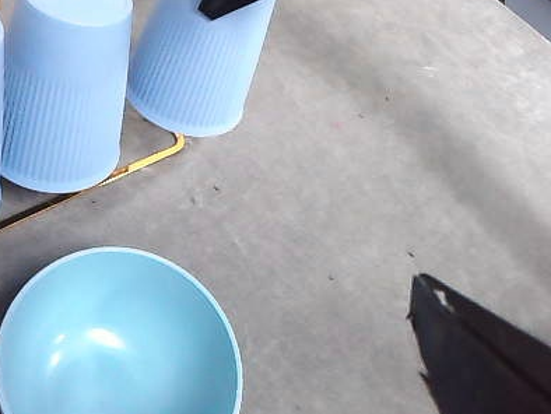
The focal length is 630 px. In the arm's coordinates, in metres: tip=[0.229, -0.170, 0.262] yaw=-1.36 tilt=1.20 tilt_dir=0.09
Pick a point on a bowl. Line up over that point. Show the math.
Bowl: pixel (116, 360)
Where the gripper would land: below the image
Offset right in the image ≈ 0.020 m
Offset up in the image ≈ 0.106 m
Image right, in the arm's axes = (cos(yaw), sin(yaw)) = (cos(-1.36), sin(-1.36)) = (0.209, -0.978)
Image up, in the arm's axes = (-sin(yaw), cos(yaw)) = (0.978, 0.209)
Move = offset right × image right + offset up × image up = 0.020 × (0.209, -0.978) + 0.106 × (0.978, 0.209) = (0.108, 0.003) m
Target = tip + move = (0.229, -0.170) + (0.108, 0.003) = (0.337, -0.167) m
Length of the move = √(0.108² + 0.003²) = 0.108 m
Lined up to begin with (within 0.02 m)? 0.108 ≥ 0.02, so no
